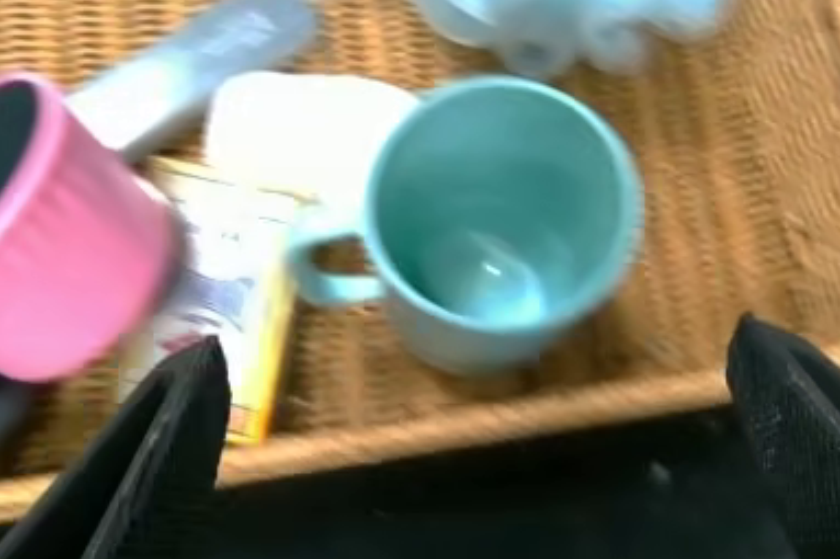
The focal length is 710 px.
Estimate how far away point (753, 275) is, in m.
0.309
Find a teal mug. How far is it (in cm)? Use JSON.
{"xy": [494, 226], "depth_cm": 27.4}
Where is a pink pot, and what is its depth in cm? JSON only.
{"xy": [3, 248], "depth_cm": 18.5}
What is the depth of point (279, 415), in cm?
28.1
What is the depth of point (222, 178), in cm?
25.6
